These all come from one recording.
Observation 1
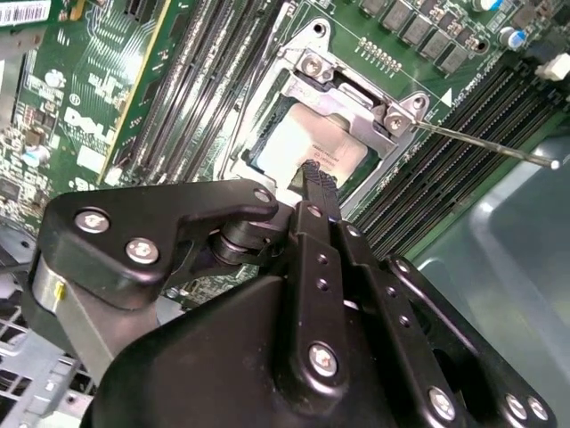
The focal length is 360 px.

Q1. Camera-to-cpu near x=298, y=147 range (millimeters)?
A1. 169 mm.

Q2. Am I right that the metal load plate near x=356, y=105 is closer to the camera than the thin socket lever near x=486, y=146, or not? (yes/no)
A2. No.

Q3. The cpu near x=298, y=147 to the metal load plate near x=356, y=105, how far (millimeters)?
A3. 33 mm.

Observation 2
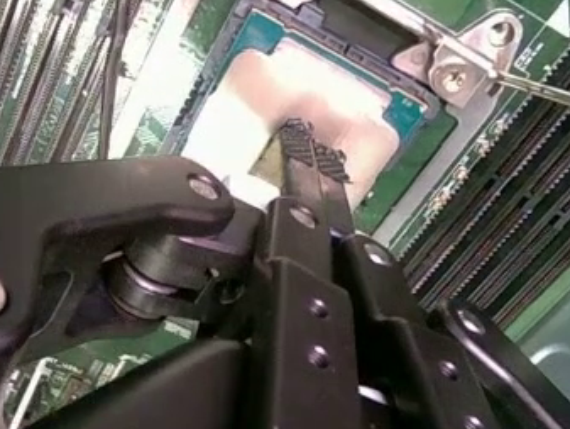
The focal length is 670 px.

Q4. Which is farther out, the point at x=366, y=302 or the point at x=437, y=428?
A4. The point at x=366, y=302.

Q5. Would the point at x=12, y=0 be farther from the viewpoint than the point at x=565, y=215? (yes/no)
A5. No.

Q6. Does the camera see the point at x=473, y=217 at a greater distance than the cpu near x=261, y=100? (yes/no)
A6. Yes.

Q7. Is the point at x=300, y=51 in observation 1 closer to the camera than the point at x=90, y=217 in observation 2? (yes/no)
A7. No.

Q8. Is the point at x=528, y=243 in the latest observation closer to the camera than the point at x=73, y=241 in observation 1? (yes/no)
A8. No.

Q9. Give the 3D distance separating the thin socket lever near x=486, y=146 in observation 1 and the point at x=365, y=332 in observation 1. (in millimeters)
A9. 81 mm.

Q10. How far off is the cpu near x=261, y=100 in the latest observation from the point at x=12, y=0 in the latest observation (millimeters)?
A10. 58 mm.

